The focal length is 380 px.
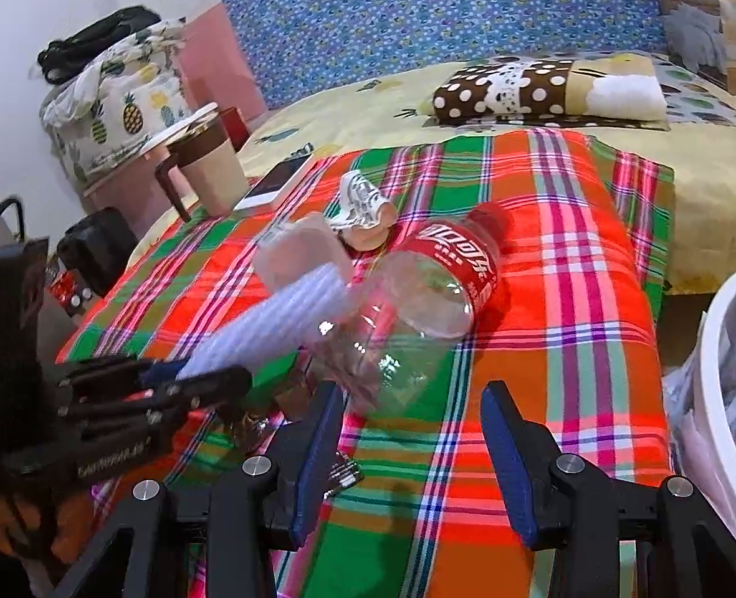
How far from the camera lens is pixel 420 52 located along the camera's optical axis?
1191 millimetres

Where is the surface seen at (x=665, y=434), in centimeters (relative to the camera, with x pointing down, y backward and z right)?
(6.5, -13.2, 13.8)

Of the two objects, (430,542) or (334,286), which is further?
(334,286)

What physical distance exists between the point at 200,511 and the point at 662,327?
0.630 metres

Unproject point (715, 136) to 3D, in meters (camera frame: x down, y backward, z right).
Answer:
(-0.300, -0.432, 0.621)

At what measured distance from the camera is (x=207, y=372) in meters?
0.189

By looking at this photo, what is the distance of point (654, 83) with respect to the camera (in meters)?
0.478

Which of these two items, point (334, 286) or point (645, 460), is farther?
point (334, 286)

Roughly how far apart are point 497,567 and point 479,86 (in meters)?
0.774

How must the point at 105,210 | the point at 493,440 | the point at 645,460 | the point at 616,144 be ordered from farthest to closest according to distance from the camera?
the point at 105,210 > the point at 616,144 > the point at 645,460 > the point at 493,440

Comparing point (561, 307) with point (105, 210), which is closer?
point (561, 307)

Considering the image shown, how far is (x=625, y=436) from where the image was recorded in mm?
137

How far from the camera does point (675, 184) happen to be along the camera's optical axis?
38.5 cm

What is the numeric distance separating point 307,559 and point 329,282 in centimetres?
13.9

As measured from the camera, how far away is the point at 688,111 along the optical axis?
0.532 m

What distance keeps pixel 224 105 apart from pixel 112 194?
2.262ft

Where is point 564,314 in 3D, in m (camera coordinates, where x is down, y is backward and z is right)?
(0.009, -0.200, 0.112)

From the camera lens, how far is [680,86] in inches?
25.80

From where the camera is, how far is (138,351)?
1.075 ft

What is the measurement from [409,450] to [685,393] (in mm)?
190

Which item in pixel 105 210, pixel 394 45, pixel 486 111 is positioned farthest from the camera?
pixel 394 45

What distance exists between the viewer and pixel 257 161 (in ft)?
3.227

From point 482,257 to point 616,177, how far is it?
0.344 metres
